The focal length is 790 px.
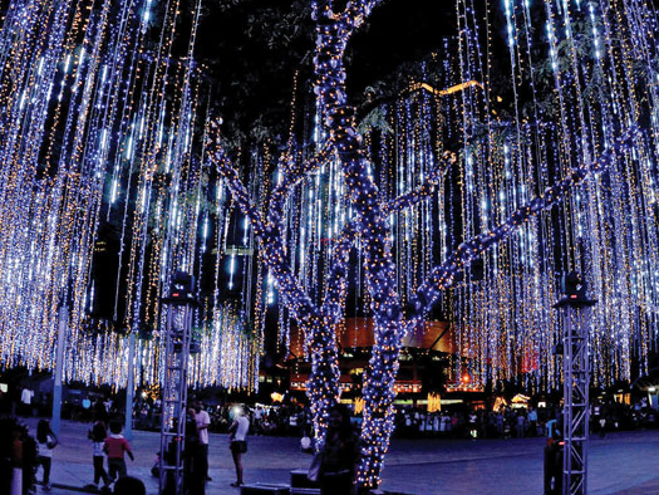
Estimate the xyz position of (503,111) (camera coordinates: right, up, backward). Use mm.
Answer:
(3784, 2953, -16933)

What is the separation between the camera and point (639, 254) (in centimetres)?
2792

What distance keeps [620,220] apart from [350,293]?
15.2m

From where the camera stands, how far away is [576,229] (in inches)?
1029

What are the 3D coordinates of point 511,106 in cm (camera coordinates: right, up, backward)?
(392, 304, -1678)

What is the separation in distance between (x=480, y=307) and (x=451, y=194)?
54.3ft

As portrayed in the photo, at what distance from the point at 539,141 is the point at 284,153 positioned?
25.1 feet

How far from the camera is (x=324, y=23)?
39.0 feet

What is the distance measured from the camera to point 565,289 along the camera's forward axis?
42.8 ft

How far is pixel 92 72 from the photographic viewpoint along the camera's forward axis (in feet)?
58.9

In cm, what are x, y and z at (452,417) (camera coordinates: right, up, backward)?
(543, -749, -3490)

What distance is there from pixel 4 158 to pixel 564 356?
15931mm

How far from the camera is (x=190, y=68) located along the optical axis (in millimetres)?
15694

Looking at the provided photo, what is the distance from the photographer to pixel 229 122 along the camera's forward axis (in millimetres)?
16980

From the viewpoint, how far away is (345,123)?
39.6ft

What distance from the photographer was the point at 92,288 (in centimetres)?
2906

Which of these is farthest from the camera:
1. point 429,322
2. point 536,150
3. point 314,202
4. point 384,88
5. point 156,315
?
point 429,322

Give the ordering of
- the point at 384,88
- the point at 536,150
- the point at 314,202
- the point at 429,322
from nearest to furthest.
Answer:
1. the point at 384,88
2. the point at 536,150
3. the point at 314,202
4. the point at 429,322

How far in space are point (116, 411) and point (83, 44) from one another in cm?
2761

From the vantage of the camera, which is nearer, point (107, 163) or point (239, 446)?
point (239, 446)

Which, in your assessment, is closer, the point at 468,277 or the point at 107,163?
the point at 107,163

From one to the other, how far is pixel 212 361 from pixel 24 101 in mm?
24121

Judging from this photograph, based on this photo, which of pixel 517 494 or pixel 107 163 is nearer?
pixel 517 494
